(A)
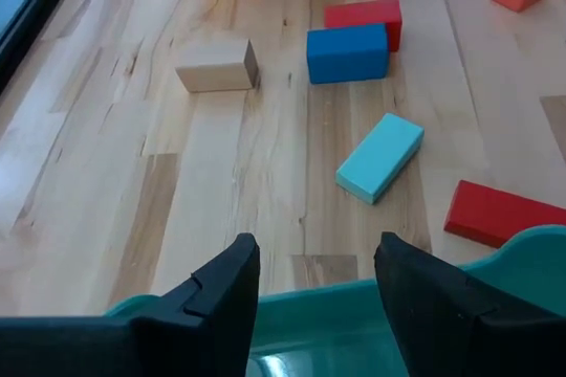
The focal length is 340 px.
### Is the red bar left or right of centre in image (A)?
right

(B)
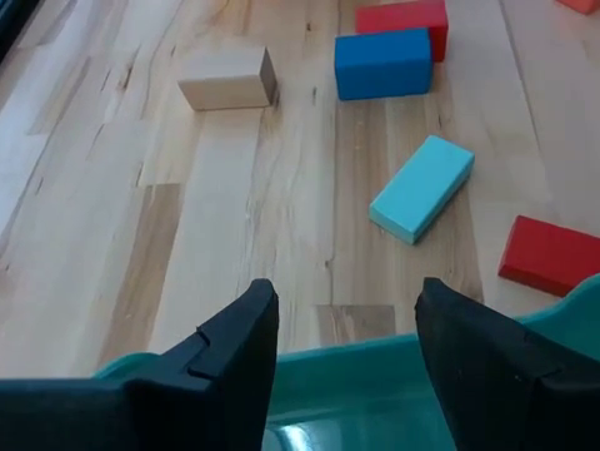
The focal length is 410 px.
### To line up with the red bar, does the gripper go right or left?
right

